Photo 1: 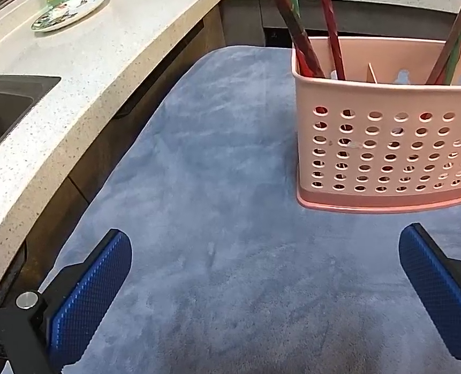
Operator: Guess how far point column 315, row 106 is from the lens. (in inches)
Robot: Approximately 8.4 inches.
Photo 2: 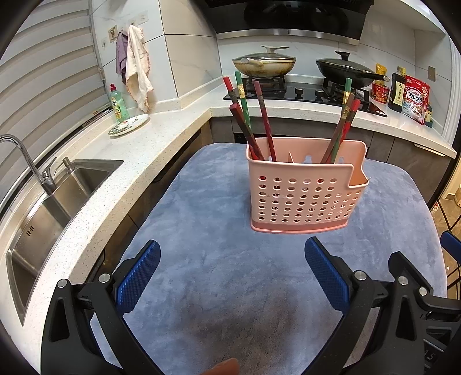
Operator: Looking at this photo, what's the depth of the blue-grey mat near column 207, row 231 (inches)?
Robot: Approximately 12.3 inches.
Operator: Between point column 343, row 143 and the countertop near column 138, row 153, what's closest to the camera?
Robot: Point column 343, row 143.
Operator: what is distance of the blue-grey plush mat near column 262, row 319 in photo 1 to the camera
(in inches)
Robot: Approximately 9.9 inches.
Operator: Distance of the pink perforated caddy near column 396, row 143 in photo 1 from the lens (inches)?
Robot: Approximately 8.8 inches.
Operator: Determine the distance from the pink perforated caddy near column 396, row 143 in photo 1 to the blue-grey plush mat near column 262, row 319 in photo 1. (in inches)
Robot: Approximately 6.8 inches.
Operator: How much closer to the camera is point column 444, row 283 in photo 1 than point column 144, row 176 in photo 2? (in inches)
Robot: 12.2 inches.
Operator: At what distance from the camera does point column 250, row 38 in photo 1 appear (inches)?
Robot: Approximately 28.0 inches.
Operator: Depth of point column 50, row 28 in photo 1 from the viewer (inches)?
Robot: Approximately 22.9 inches.
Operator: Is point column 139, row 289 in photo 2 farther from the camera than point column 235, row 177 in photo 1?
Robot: Nope.
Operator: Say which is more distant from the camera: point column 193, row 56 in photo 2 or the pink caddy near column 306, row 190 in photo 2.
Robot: Point column 193, row 56 in photo 2.
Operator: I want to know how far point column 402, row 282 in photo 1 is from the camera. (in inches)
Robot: Approximately 9.7 inches.
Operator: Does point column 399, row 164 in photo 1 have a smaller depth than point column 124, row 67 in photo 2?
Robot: Yep.
